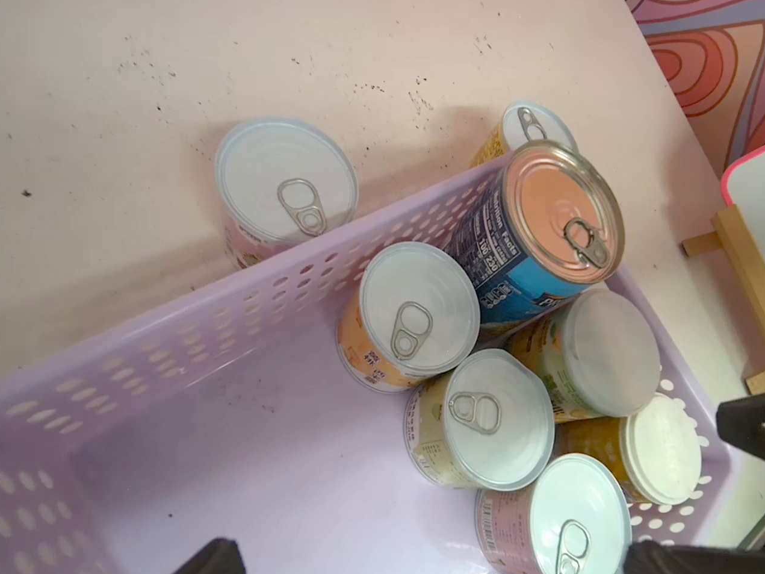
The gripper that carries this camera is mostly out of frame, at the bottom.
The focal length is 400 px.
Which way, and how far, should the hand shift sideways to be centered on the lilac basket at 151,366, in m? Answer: left: 0.126 meters
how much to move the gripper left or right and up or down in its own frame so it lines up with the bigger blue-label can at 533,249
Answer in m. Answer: right: 0.054 meters, up: 0.029 meters
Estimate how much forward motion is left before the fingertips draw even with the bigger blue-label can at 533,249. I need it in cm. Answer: approximately 14.6 centimeters
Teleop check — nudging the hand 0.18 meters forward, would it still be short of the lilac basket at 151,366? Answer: nope
